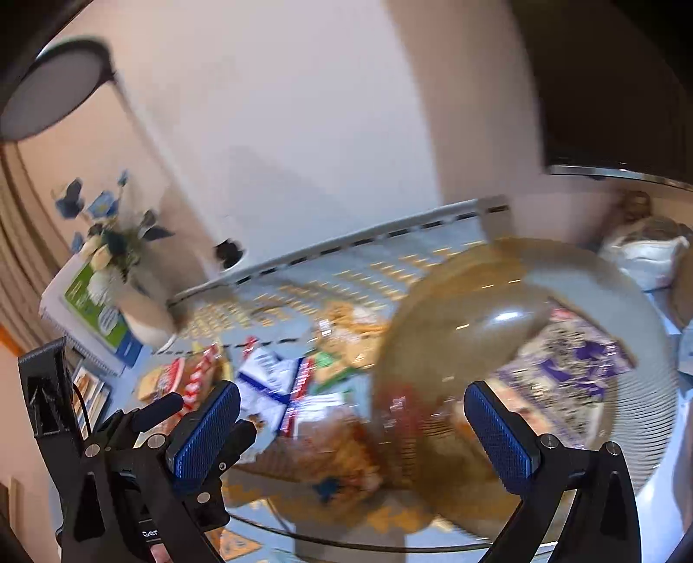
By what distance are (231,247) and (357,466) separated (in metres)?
0.286

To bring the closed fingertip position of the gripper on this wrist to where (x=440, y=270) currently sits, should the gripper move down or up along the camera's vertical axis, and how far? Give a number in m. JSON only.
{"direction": "up", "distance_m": 0.072}

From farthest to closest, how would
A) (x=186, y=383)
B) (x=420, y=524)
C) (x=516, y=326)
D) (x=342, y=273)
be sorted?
(x=342, y=273) → (x=186, y=383) → (x=516, y=326) → (x=420, y=524)

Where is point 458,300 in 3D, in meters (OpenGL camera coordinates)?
(0.110, 0.006, -0.255)

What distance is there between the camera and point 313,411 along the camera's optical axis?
25.0cm

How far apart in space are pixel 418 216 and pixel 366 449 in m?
0.232

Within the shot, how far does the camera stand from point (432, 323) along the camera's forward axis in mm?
247

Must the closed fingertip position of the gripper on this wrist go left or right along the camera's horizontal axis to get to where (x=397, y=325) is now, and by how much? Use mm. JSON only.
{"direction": "right", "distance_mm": 41}

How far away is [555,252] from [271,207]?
35.9 cm

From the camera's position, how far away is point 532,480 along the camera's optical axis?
4.9 cm

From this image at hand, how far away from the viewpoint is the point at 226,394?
0.304 feet

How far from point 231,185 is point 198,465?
14.11 inches

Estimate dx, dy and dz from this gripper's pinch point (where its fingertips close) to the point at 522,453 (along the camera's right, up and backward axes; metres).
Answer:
(0.049, -0.007, 0.072)

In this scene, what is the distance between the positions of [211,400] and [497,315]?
251 mm

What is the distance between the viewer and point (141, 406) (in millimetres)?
371

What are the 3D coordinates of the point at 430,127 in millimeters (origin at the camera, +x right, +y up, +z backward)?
(88, 196, -235)

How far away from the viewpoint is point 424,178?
0.283 metres

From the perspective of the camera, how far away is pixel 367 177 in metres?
0.295

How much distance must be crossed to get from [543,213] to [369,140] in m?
0.246

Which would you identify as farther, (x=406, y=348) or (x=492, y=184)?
(x=492, y=184)

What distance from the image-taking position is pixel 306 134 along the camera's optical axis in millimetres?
262

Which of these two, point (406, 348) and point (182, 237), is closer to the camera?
point (406, 348)

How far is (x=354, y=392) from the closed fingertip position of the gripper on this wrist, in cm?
14.9

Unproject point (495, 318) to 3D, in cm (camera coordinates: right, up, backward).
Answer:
(14.5, -1.2, -23.6)

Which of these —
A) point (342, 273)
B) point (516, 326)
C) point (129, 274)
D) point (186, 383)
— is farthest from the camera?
point (129, 274)

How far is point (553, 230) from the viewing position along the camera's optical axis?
0.285 metres

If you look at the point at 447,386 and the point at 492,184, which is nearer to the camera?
the point at 447,386
